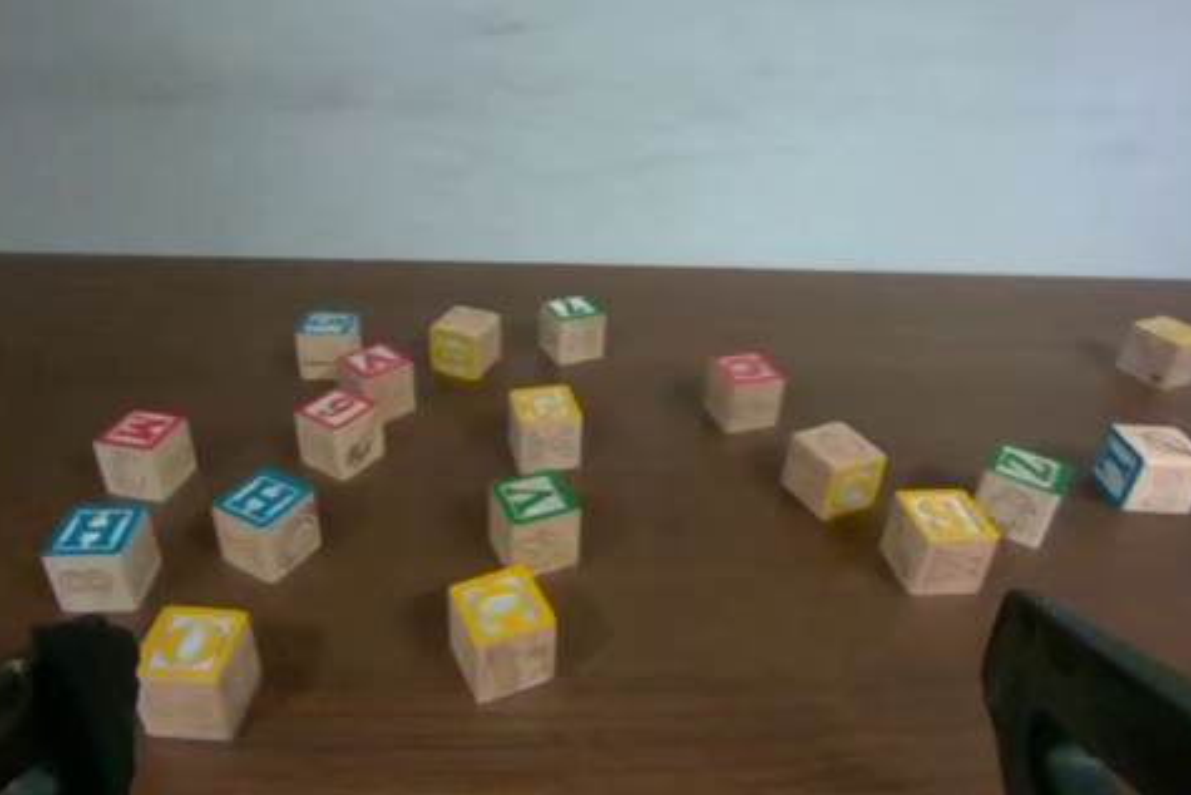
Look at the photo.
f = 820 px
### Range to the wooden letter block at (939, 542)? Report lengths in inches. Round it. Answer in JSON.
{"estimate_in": 13}

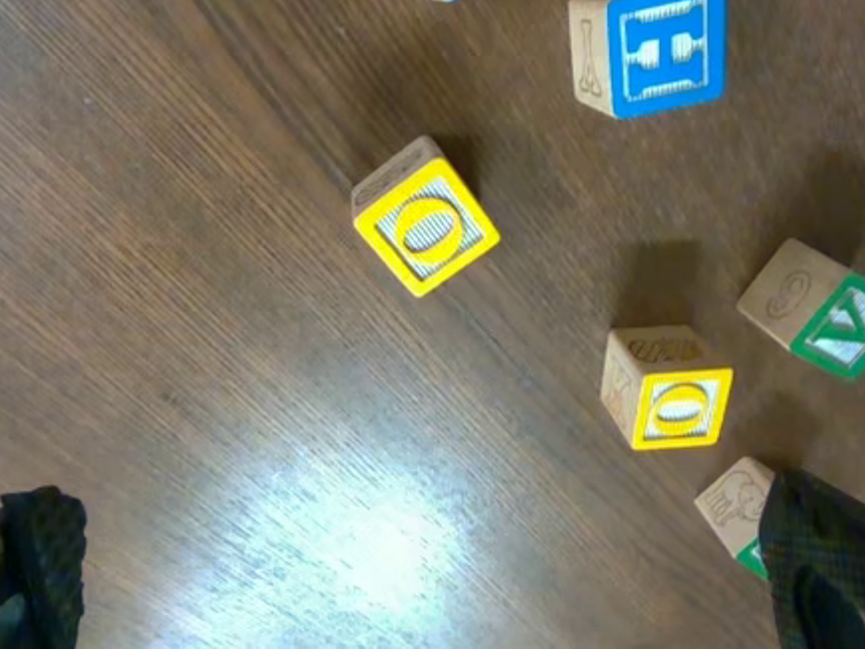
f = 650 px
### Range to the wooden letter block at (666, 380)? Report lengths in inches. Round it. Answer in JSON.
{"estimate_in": 8}

